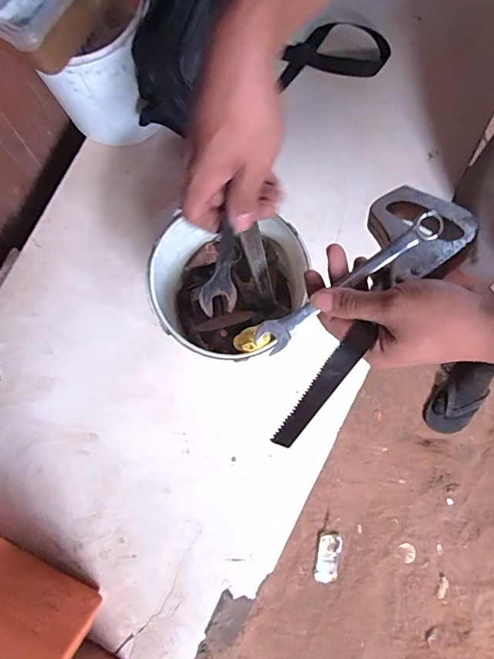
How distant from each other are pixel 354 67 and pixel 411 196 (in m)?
0.366

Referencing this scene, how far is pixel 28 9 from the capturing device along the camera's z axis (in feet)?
1.525

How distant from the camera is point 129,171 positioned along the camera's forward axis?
2.294ft

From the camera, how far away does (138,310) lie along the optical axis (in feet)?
2.199

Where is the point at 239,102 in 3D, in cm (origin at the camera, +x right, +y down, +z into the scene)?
(-0.5, -15.2, 30.0)

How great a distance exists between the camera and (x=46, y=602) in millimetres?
536

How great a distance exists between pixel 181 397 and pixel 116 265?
227 mm

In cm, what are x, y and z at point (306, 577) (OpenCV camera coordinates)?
(15.7, 65.2, 114.0)

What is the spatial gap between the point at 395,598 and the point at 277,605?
305 mm

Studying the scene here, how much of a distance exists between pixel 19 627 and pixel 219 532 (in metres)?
0.260

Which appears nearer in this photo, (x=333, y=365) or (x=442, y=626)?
(x=333, y=365)

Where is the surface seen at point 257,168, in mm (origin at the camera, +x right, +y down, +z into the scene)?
(8, -119, 331)

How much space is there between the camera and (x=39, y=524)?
0.622 metres

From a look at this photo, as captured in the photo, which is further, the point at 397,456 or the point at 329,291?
the point at 397,456

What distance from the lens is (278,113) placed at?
318 millimetres

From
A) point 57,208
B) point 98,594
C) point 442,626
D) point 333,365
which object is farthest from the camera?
point 442,626

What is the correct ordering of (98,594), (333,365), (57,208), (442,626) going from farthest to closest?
1. (442,626)
2. (57,208)
3. (98,594)
4. (333,365)

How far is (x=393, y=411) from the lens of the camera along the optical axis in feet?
3.889

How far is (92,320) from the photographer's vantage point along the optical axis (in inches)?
26.52

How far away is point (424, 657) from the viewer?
107.7 cm

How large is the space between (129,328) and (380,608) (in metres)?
0.995

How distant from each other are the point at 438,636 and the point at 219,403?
0.953 meters
